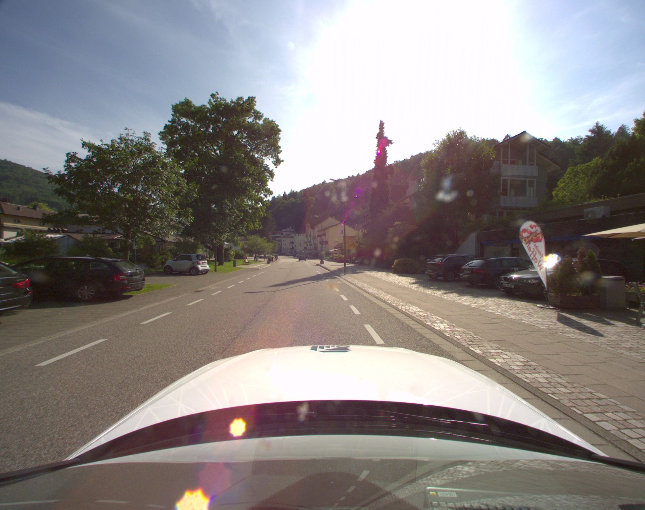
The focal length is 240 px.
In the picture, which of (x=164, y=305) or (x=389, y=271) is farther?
(x=389, y=271)

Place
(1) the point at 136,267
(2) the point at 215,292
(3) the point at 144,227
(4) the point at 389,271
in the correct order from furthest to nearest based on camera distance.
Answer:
(4) the point at 389,271
(3) the point at 144,227
(2) the point at 215,292
(1) the point at 136,267

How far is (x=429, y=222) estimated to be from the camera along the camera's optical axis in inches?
932

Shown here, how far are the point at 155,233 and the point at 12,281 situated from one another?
5.41m

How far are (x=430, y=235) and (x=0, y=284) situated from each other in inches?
1123

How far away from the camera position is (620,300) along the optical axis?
695cm

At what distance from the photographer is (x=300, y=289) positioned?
1091 centimetres

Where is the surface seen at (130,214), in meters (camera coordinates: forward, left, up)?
(10.72, 8.75, 1.70)

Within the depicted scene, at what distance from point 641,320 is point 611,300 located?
1542 millimetres

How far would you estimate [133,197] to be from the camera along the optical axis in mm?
10338

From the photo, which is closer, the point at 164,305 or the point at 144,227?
the point at 164,305

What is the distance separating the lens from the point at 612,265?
854 cm

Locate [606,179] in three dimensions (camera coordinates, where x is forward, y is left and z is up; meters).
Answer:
(20.62, -23.85, 6.21)

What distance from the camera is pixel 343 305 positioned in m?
7.26

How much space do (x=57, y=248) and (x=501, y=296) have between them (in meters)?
38.1

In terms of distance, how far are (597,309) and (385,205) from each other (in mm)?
31197

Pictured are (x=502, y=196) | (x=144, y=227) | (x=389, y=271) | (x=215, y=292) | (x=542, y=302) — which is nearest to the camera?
(x=542, y=302)

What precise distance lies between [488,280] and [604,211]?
24.9ft

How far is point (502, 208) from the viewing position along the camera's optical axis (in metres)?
25.1

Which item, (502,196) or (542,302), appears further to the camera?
(502,196)

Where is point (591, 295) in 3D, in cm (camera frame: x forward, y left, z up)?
(690, -757, -118)

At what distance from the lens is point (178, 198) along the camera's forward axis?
10994mm

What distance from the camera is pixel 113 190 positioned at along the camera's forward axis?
9.58 metres
